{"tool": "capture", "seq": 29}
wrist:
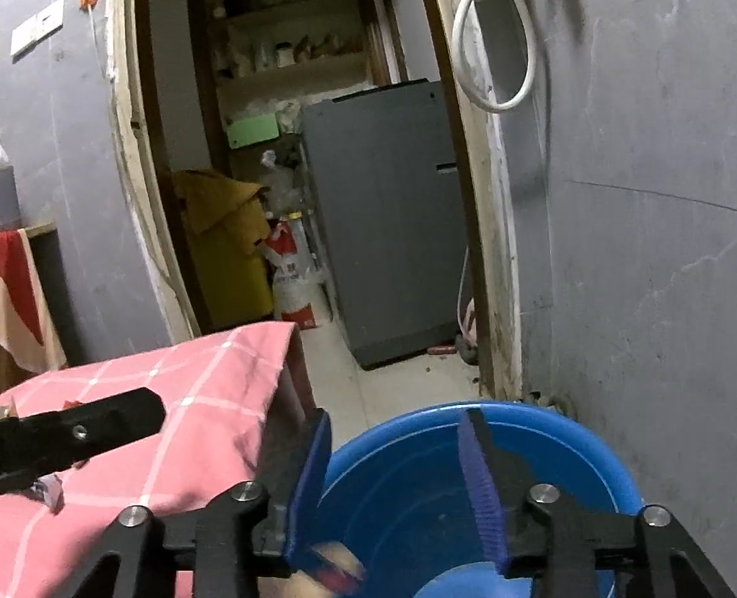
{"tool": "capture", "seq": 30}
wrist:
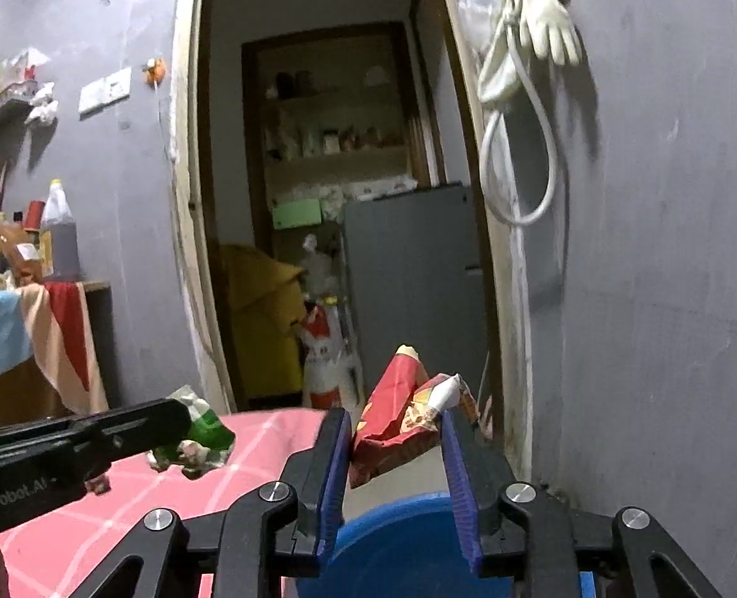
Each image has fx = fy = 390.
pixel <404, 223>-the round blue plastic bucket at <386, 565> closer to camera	The round blue plastic bucket at <386, 565>.
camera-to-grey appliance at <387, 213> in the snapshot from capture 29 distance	44 inches.
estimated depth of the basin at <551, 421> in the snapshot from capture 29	11 inches.
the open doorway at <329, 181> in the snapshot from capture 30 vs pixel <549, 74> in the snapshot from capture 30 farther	The open doorway at <329, 181> in the snapshot from capture 30.
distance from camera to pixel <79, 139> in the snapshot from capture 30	29 inches.
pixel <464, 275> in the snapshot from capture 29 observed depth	46 inches.
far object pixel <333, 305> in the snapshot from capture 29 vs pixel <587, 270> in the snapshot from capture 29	Pixel <333, 305> in the snapshot from capture 29.
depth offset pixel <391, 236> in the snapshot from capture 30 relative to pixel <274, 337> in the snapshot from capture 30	-22 inches.
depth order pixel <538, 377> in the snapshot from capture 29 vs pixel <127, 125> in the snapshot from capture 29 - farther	Pixel <538, 377> in the snapshot from capture 29.
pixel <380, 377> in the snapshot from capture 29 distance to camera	48 inches.
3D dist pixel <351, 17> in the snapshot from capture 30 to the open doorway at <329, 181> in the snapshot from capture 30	41 inches.
